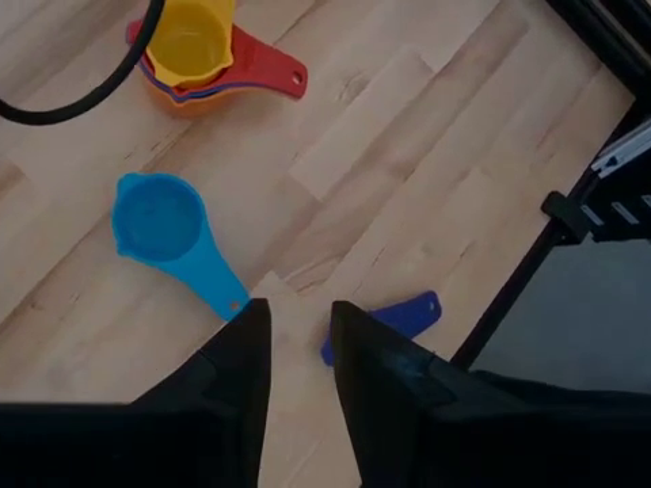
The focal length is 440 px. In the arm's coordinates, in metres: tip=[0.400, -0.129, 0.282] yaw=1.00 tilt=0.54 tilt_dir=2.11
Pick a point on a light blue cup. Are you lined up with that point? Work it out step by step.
Light blue cup: at (163, 236)
Where the gripper would land: (196, 310)
Error right in the picture ~ -0.030 m
Error up in the picture ~ 0.060 m
Picture right, in the arm's axes = (cos(yaw), sin(yaw)) = (cos(1.00), sin(1.00)) = (0.540, 0.841)
Picture up, in the arm's axes = (-sin(yaw), cos(yaw)) = (-0.841, 0.540)
Move = error right * picture right + error up * picture up = -0.030 * (0.540, 0.841) + 0.060 * (-0.841, 0.540) = (-0.067, 0.007) m
Goal = tip + move = (0.400, -0.129) + (-0.067, 0.007) = (0.333, -0.122) m
Distance to move = sqrt((-0.067)**2 + 0.007**2) = 0.067 m
Lined up (within 0.02 m)? 0.067 >= 0.02, so no
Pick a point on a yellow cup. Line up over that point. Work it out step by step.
Yellow cup: at (190, 45)
Where the gripper would land: (196, 310)
Error right in the picture ~ -0.014 m
Error up in the picture ~ 0.209 m
Picture right, in the arm's axes = (cos(yaw), sin(yaw)) = (cos(1.00), sin(1.00)) = (0.540, 0.841)
Picture up, in the arm's axes = (-sin(yaw), cos(yaw)) = (-0.841, 0.540)
Move = error right * picture right + error up * picture up = -0.014 * (0.540, 0.841) + 0.209 * (-0.841, 0.540) = (-0.183, 0.101) m
Goal = tip + move = (0.400, -0.129) + (-0.183, 0.101) = (0.217, -0.028) m
Distance to move = sqrt((-0.183)**2 + 0.101**2) = 0.209 m
Lined up already (within 0.02 m)? 0.209 >= 0.02, so no
